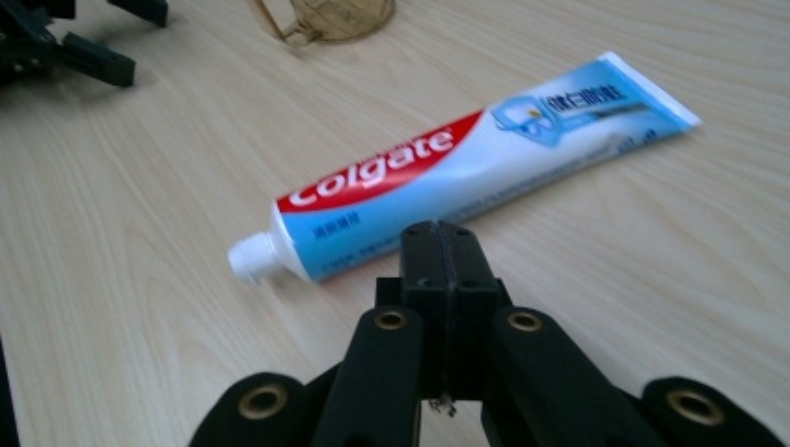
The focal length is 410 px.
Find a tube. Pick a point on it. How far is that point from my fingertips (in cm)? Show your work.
Where the fingertips would meet: at (426, 246), depth ≈ 11.2 cm
Tube: at (466, 162), depth ≈ 16.4 cm
Ahead = object depth - fingertip depth = 16.4 - 11.2 = 5.2 cm
Right of the fingertips ≈ 2.0 cm
Down from the fingertips ≈ -3.1 cm
Straight-line distance = sqrt(ahead^2 + right^2 + down^2) = sqrt(5.2^2 + 2.0^2 + (-3.1)^2) = 6.4 cm
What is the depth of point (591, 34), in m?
0.239
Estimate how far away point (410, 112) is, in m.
0.228
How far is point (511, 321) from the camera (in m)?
0.071
